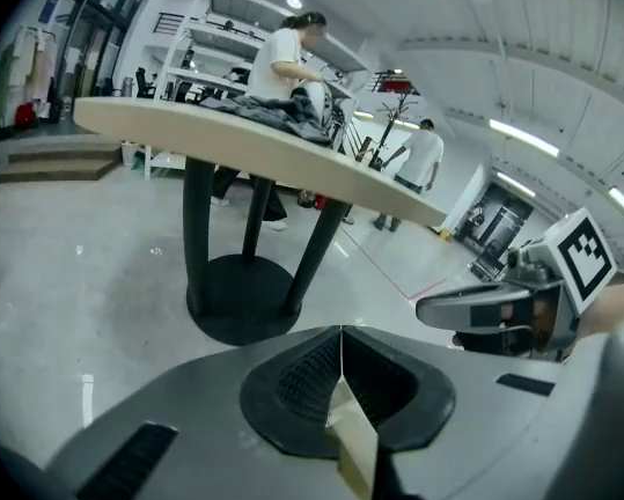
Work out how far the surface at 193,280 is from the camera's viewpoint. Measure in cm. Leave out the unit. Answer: 53.8
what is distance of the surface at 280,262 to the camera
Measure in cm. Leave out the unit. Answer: 114.9
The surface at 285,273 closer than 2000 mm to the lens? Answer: yes
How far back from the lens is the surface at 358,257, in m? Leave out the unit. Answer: 1.558
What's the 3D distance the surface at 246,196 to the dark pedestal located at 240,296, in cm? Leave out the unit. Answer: 123.1
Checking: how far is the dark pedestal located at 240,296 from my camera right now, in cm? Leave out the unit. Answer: 83.3
